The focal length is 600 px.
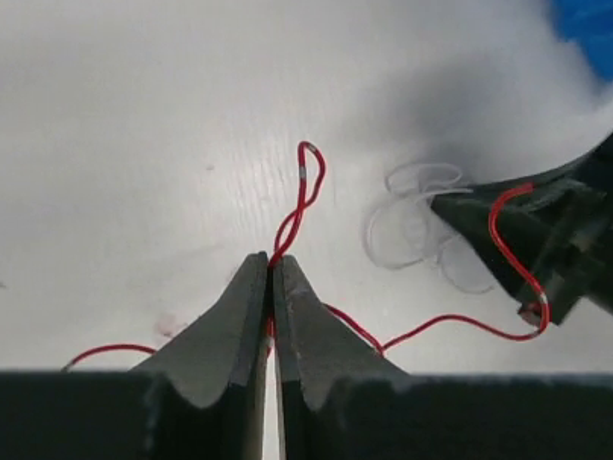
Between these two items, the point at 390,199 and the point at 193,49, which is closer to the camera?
the point at 193,49

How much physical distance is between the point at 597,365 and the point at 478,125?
193 millimetres

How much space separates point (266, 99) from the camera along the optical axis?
350mm

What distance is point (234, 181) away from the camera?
351mm

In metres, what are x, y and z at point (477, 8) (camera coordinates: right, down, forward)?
(0.110, -0.143, 0.380)

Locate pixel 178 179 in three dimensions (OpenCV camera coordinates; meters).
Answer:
(-0.075, -0.029, 0.342)

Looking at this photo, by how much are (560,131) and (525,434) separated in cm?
41.5

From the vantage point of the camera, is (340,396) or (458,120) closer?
(340,396)

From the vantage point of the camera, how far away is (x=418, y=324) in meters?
0.39

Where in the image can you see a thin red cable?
(304, 187)

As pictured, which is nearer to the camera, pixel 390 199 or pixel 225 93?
pixel 225 93

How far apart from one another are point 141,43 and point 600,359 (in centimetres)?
37.5

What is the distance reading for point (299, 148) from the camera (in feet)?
1.18

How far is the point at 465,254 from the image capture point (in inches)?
15.63

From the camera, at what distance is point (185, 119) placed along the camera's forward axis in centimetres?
33.9

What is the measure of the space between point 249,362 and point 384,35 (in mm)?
320

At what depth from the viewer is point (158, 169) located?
0.34m

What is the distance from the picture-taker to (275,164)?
357 mm
